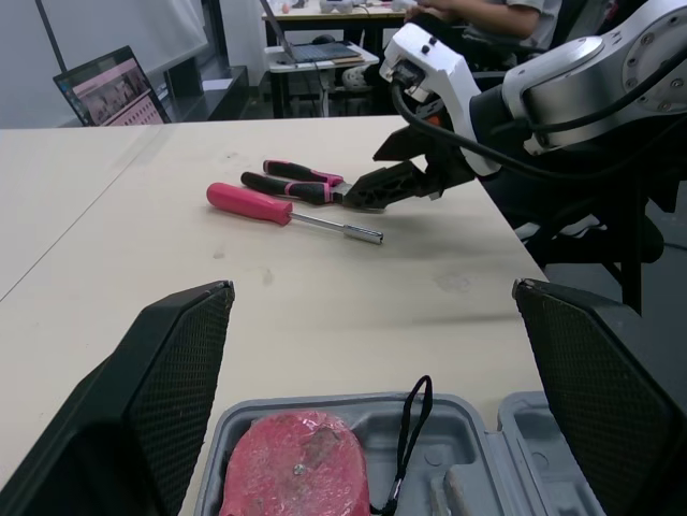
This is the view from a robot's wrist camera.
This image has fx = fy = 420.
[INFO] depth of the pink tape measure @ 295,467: 19 cm
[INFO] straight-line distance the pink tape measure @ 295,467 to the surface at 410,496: 5 cm
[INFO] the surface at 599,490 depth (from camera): 7 cm
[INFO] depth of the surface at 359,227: 36 cm
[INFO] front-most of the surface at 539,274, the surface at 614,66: The surface at 614,66
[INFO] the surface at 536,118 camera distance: 27 cm
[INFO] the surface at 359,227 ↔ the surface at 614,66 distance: 21 cm
